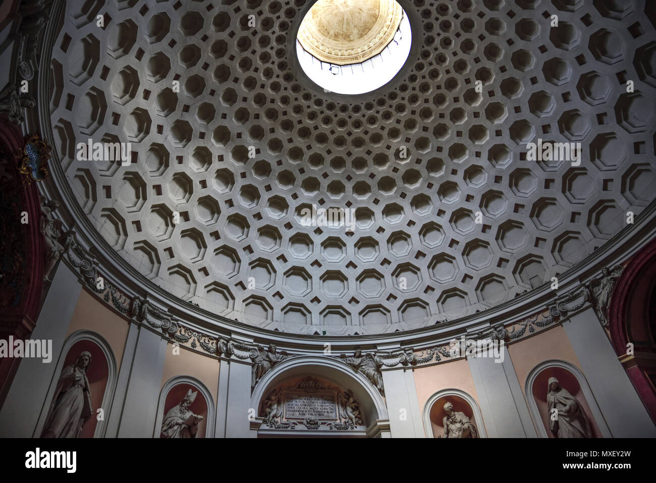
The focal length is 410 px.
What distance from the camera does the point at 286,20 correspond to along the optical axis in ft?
59.5

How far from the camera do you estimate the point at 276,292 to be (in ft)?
61.8

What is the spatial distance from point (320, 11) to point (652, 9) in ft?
47.3

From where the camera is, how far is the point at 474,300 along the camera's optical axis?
18.0 m

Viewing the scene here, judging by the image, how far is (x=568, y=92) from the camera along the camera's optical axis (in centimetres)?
1641

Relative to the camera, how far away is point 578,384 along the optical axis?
13758 mm

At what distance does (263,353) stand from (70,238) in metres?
8.23

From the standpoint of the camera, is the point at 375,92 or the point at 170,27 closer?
the point at 170,27

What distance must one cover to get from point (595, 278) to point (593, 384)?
3.61 m

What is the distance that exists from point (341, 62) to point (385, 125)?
449 centimetres

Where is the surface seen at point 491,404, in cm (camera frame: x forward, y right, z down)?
(1480, 587, 582)

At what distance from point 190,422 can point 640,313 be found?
591 inches

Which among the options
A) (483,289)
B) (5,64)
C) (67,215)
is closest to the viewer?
(5,64)

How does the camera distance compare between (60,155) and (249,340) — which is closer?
(60,155)

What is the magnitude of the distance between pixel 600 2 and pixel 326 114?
11619 millimetres

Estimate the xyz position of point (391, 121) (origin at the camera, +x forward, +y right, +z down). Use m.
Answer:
(20.67, 3.17, -6.01)

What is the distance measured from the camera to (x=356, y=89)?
2103 cm

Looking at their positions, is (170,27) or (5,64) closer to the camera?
(5,64)

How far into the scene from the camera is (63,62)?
11.4 m

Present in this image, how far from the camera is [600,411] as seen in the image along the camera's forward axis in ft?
41.9

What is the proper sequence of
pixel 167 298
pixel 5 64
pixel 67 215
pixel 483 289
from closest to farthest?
pixel 5 64
pixel 67 215
pixel 167 298
pixel 483 289

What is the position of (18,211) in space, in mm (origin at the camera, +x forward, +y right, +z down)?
(9992, -7479, -720)

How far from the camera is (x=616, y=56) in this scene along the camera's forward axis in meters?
14.8
